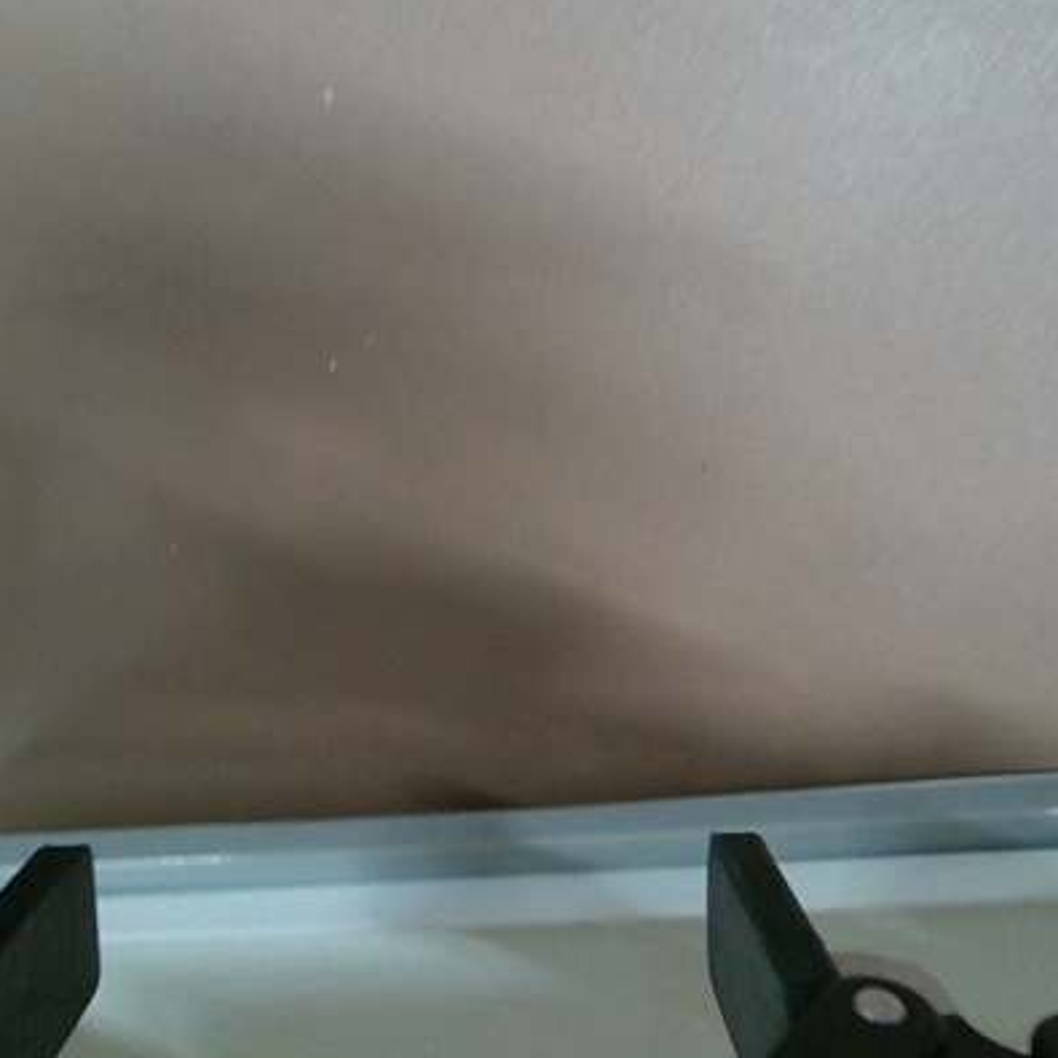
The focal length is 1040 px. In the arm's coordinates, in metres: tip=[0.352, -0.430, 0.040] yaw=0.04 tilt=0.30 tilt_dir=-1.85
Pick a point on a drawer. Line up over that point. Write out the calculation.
Drawer: pixel (625, 850)
Where the gripper would land: (443, 697)
Offset right in the image ≈ 0.036 m
Offset up in the image ≈ -0.021 m
Image right, in the arm's axes = (cos(yaw), sin(yaw)) = (cos(0.04), sin(0.04)) = (0.999, 0.040)
Image up, in the arm's axes = (-sin(yaw), cos(yaw)) = (-0.040, 0.999)
Move = offset right * image right + offset up * image up = 0.036 * (0.999, 0.040) + (-0.021) * (-0.040, 0.999) = (0.037, -0.020) m
Goal = tip + move = (0.352, -0.430) + (0.037, -0.020) = (0.389, -0.450) m
Length of the move = sqrt(0.037^2 + (-0.020)^2) = 0.042 m
Lined up before the move (within 0.02 m)? 0.042 >= 0.02, so no
